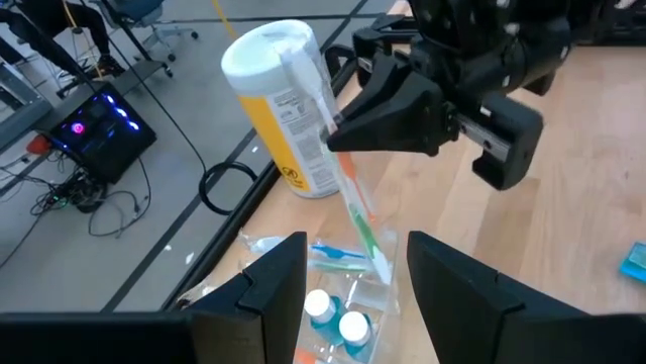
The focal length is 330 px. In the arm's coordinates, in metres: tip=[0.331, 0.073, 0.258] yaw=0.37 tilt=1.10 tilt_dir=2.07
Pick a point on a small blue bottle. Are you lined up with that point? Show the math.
Small blue bottle: at (324, 306)
Spot straight below the gripper: below the image
Offset right in the image ≈ -0.055 m
Offset up in the image ≈ 0.049 m
Image right, in the arm's axes = (cos(yaw), sin(yaw)) = (cos(0.37), sin(0.37)) = (0.932, 0.362)
Image up, in the arm's axes = (-sin(yaw), cos(yaw)) = (-0.362, 0.932)
Move = offset right * image right + offset up * image up = -0.055 * (0.932, 0.362) + 0.049 * (-0.362, 0.932) = (-0.069, 0.026) m
New position = tip + move = (0.331, 0.073) + (-0.069, 0.026) = (0.262, 0.099) m
Distance to move = sqrt((-0.069)^2 + 0.026^2) = 0.074 m
Lined up (within 0.02 m)? 0.074 >= 0.02, so no
